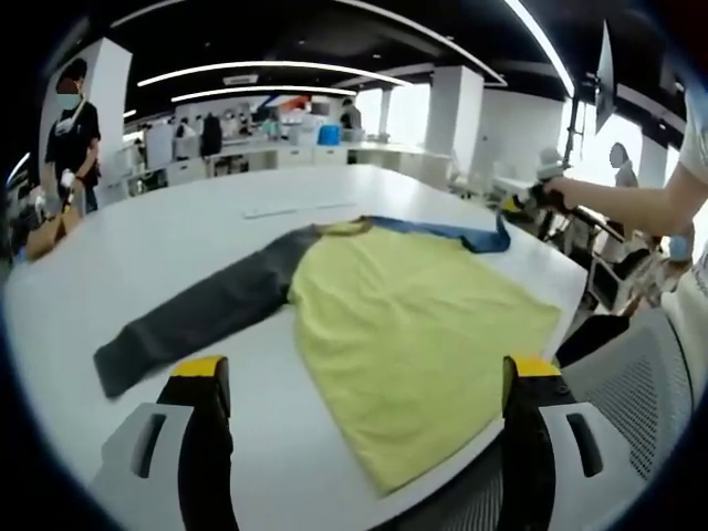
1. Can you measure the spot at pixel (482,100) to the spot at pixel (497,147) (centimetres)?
111.2 centimetres
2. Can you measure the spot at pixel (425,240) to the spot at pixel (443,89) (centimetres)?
436.0 centimetres
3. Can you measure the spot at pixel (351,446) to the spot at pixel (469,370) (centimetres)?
14.5 centimetres
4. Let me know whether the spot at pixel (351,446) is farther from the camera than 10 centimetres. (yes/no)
yes
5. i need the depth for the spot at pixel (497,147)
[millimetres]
3638 millimetres
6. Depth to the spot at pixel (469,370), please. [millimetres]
214 millimetres
